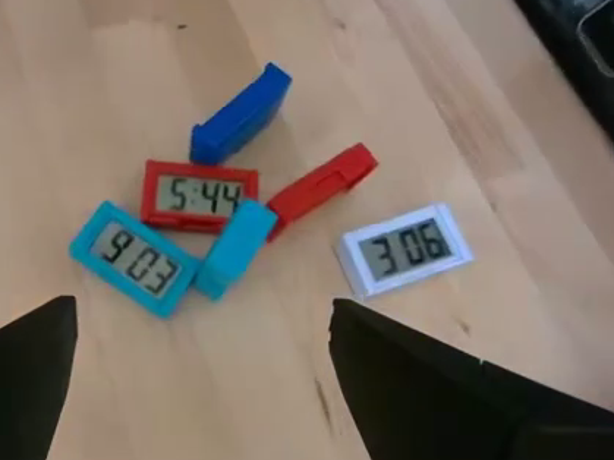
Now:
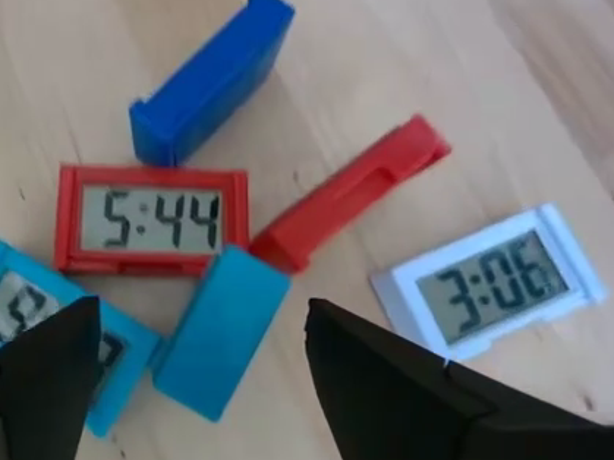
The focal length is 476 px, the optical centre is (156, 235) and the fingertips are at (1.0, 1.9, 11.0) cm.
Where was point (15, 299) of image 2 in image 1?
[115, 237]
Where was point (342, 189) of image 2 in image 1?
[312, 182]
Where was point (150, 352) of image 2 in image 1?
[194, 270]
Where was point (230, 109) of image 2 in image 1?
[252, 134]
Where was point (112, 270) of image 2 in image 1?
[175, 223]
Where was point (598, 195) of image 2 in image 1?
[480, 201]
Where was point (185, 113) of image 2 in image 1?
[225, 134]
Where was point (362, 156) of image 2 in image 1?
[326, 164]
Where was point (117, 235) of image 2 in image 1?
[178, 203]
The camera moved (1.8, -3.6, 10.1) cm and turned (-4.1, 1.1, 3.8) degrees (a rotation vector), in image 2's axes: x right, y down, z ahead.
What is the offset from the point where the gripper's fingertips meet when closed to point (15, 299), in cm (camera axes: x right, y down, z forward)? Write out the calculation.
Match in image 1: (115, 237)
Lens distortion: small
With the camera's turn undone = (115, 237) rotated by (4.1, -1.1, -3.8) degrees = (105, 206)
Shift in y = 206 - 299 = -93 px
Pixels from centre = 206 - 235 = -29 px
Depth = (focal length * move down - pixels from centre * move ahead) / shift = (476 * (-3.6) - (-29) * 10.1) / (-93) = (-1713.6 - (-292.9)) / (-93) = -1420.7 / (-93) = 15.3 cm
Right of the camera = (x - centre x) * depth / focal length = (15 - 156) * 15.3 / 476 = -4.5 cm
Down from the camera = (y - centre y) * depth / focal length = (299 - 235) * 15.3 / 476 = 2.1 cm
Offset = (right, down, depth) - fingertips = (-4.5, 2.1, 15.3) - (1.0, 1.9, 11.0) = (-5.5, 0.2, 4.3) cm
Would closing now pinch that exact spot? no
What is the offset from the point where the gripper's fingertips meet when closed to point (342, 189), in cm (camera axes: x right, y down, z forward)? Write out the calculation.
Match in image 1: (312, 182)
Lens distortion: small
With the camera's turn undone = (312, 182) rotated by (4.1, -1.1, -3.8) degrees = (299, 138)
Shift in y = 138 - 189 = -51 px
Pixels from centre = 138 - 235 = -97 px
Depth = (focal length * move down - pixels from centre * move ahead) / shift = (476 * (-3.6) - (-97) * 10.1) / (-51) = (-1713.6 - (-979.7)) / (-51) = -733.9 / (-51) = 14.4 cm
Right of the camera = (x - centre x) * depth / focal length = (342 - 156) * 14.4 / 476 = 5.6 cm
Down from the camera = (y - centre y) * depth / focal length = (189 - 235) * 14.4 / 476 = -1.4 cm
Offset = (right, down, depth) - fingertips = (5.6, -1.4, 14.4) - (1.0, 1.9, 11.0) = (4.6, -3.3, 3.4) cm
Would closing now pinch that exact spot? no
